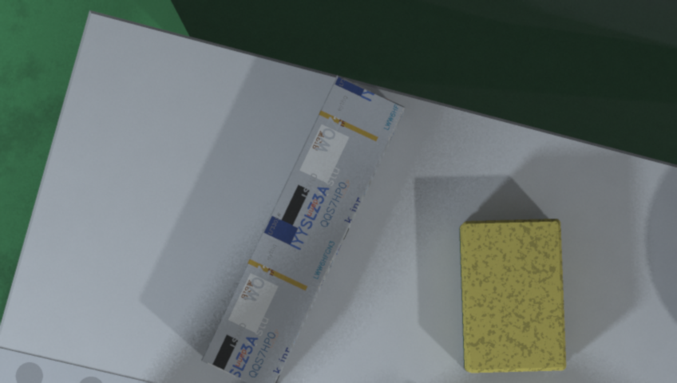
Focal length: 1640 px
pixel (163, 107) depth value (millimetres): 1045
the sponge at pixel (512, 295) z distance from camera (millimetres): 1002
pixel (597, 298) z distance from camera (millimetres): 1033
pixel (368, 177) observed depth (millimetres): 1000
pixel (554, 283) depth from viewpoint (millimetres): 1003
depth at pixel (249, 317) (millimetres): 993
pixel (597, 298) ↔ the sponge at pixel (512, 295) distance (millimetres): 65
